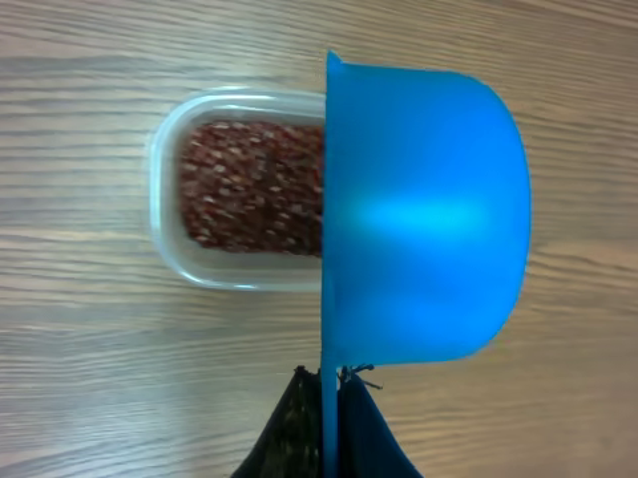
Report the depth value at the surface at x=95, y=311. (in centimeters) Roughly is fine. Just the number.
32
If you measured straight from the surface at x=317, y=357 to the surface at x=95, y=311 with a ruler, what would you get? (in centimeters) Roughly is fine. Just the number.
17
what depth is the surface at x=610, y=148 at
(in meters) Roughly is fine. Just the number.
0.40
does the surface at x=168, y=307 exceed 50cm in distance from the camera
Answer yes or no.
No
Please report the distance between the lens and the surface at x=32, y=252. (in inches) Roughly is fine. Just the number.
12
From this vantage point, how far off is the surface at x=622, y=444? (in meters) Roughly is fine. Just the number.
0.47
